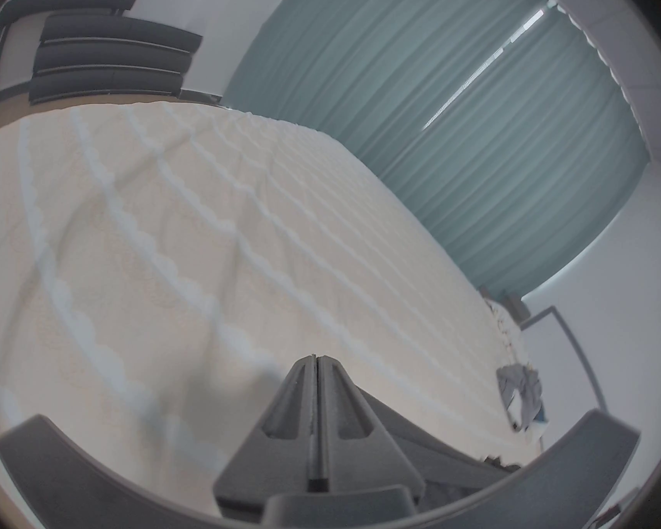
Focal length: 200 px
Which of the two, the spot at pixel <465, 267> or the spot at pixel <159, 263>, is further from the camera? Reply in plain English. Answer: Checking the spot at pixel <465, 267> against the spot at pixel <159, 263>, the farther from the camera turns out to be the spot at pixel <465, 267>.
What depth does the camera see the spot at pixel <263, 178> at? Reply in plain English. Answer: In camera coordinates, the spot at pixel <263, 178> has a depth of 291 millimeters.
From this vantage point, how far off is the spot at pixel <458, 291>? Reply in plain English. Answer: The spot at pixel <458, 291> lies at roughly 747 millimeters from the camera.
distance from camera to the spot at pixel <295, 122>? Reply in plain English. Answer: The z-distance from the camera to the spot at pixel <295, 122> is 1408 millimeters.
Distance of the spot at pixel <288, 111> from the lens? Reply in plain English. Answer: The spot at pixel <288, 111> lies at roughly 1371 millimeters from the camera.
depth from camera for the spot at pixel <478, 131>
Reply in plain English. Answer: The z-distance from the camera to the spot at pixel <478, 131> is 1001 millimeters.
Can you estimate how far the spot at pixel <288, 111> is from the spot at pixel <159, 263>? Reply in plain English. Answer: In the real scene, the spot at pixel <159, 263> and the spot at pixel <288, 111> are separated by 1784 millimeters, point to point.
